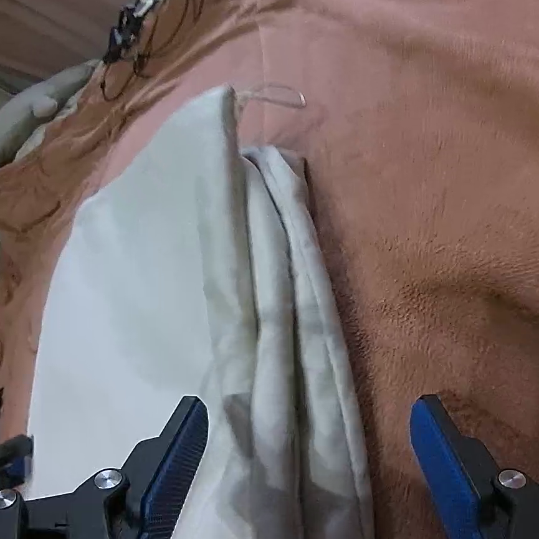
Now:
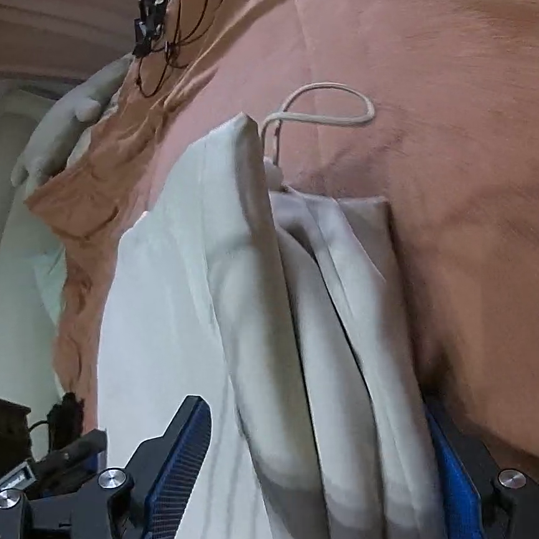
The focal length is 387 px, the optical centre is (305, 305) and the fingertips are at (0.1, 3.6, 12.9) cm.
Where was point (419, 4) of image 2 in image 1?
[348, 44]
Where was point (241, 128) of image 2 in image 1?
[228, 92]
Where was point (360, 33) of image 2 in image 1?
[304, 62]
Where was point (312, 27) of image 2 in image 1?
[270, 54]
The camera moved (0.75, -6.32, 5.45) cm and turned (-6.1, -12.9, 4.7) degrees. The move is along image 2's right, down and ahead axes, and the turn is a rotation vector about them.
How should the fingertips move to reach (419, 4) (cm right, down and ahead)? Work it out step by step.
Same point in image 1: (348, 44)
Lens distortion: large, but it has little effect on this depth
Without the rotation = (348, 44) rotated by (6.1, 12.9, -4.7) degrees = (421, -43)
Disparity in y = -43 - 4 = -47 px
Pixels from centre = -43 - 305 = -348 px
Depth = (focal length × move down - pixels from centre × move ahead) / disparity = (387 × (-6.32) - (-348) × 5.45) / (-47) = (-2445.84 - (-1896.6)) / (-47) = -549.24 / (-47) = 11.7 cm
Right of the camera ≈ 4.6 cm
Down from the camera ≈ -12.3 cm
From the fingertips = (right, down, depth) - fingertips = (4.6, -12.3, 11.7) - (0.1, 3.6, 12.9) = (4.5, -15.9, -1.2) cm
Would the fingertips close on that exact spot? no
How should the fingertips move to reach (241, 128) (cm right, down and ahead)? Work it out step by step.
Same point in image 1: (228, 92)
Lens distortion: too large to triangulate
Estimated depth ≈ 11.1 cm
Right of the camera ≈ -2.0 cm
Down from the camera ≈ -5.6 cm
From the fingertips = (right, down, depth) - fingertips = (-2.0, -5.6, 11.1) - (0.1, 3.6, 12.9) = (-2.1, -9.2, -1.8) cm
Would the fingertips close on that exact spot? no
